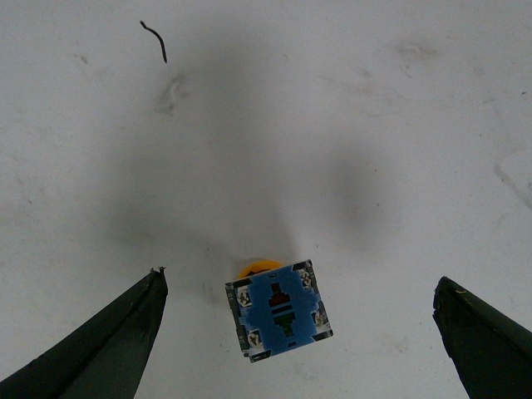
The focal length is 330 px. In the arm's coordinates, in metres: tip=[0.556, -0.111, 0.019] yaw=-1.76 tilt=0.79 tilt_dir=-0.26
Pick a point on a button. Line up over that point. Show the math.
Button: at (279, 309)
Spot straight below the gripper: (284, 276)
Offset right in the image: about -0.002 m
Offset up in the image: about -0.012 m
Image right, in the arm's axes = (cos(yaw), sin(yaw)) = (cos(-1.76), sin(-1.76)) = (-0.188, -0.982)
Image up, in the arm's axes = (-sin(yaw), cos(yaw)) = (0.982, -0.188)
Move = offset right * image right + offset up * image up = -0.002 * (-0.188, -0.982) + (-0.012) * (0.982, -0.188) = (-0.011, 0.004) m
New position = tip + move = (0.556, -0.111) + (-0.011, 0.004) = (0.545, -0.107) m
Distance to move = sqrt((-0.011)^2 + 0.004^2) = 0.012 m
Lined up before moving (within 0.02 m)? 0.012 < 0.02, so yes
